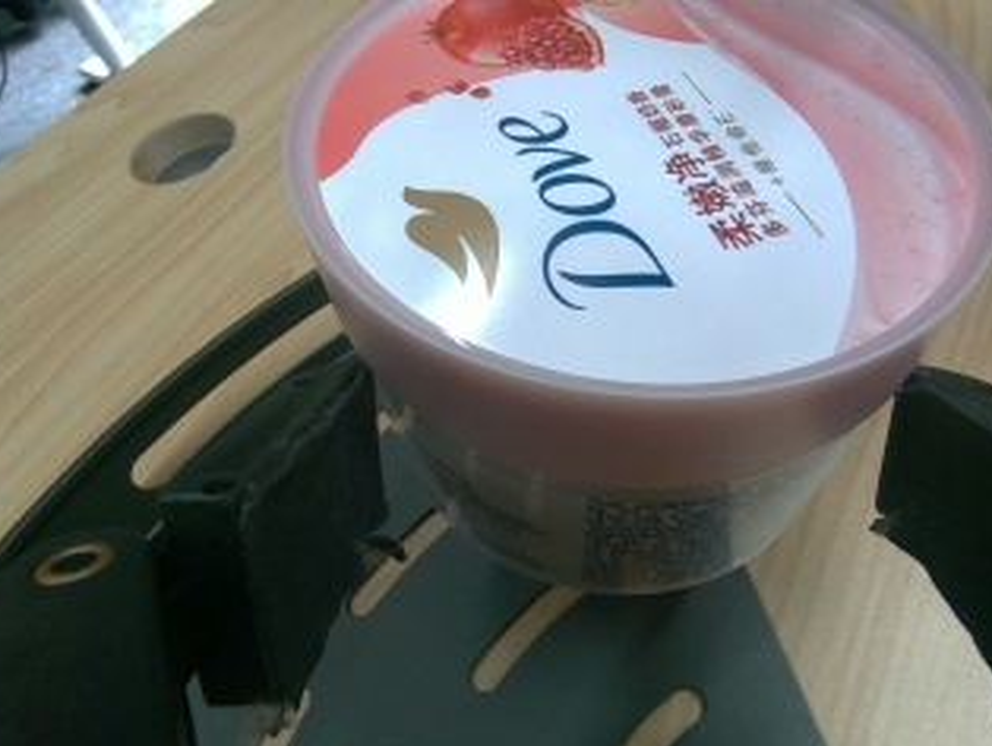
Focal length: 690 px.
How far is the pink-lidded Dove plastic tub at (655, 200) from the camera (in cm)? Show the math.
Actual size ≈ 6.6 cm
Opposite edges: (333, 295), (965, 295)
Size in the image = 965 - 333 = 632 px
Distance = focal length * actual size / size in the image = 690 * 6.6 / 632 = 7.2 cm
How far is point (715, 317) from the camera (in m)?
0.068
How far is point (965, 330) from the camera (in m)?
0.211
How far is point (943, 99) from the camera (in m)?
0.084
